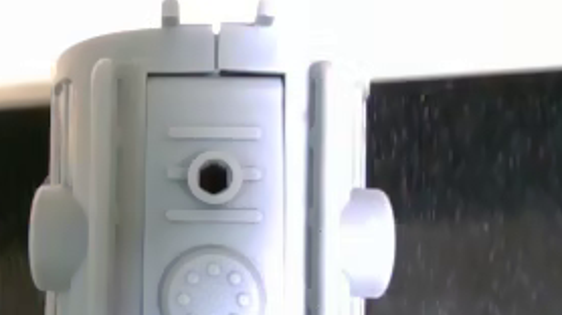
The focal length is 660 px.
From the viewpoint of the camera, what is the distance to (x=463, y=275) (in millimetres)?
253

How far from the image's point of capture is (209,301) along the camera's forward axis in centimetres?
8.0

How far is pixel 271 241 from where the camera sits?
8.4 cm

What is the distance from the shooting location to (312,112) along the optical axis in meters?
0.088

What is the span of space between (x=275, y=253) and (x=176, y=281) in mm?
13

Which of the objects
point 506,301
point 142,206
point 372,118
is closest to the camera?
point 142,206

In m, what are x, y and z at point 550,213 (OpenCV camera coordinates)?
(0.100, 0.022, 0.268)

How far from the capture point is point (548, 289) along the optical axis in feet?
0.837

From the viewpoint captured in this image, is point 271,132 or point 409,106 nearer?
point 271,132

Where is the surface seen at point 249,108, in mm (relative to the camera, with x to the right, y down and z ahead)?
(-4, -6, 86)

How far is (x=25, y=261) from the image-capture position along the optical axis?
0.232 metres

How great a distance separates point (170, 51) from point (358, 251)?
0.035 m

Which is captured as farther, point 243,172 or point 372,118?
point 372,118

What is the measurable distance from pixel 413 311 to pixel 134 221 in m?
0.182

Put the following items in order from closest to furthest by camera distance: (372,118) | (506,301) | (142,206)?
(142,206) < (506,301) < (372,118)

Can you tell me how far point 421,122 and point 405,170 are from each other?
2.3 centimetres

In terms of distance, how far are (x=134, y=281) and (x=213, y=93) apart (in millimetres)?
26

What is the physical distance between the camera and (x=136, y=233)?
8.2 centimetres

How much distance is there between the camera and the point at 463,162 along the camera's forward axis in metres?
0.272

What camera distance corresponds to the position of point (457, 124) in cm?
27.9

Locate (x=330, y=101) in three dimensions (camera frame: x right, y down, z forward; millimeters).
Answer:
(6, -7, 87)

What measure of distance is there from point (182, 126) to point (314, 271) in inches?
0.99
